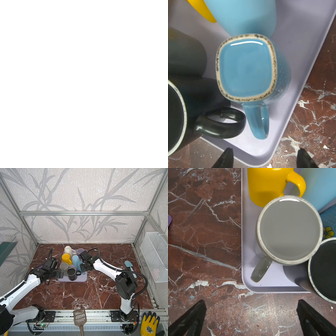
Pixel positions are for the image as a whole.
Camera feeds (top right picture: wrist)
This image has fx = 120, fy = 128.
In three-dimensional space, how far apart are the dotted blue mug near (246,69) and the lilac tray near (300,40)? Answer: About 13.1 centimetres.
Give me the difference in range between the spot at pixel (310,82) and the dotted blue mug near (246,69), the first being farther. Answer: About 8.9 centimetres.
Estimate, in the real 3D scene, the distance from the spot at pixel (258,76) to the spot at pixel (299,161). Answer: About 6.4 centimetres.
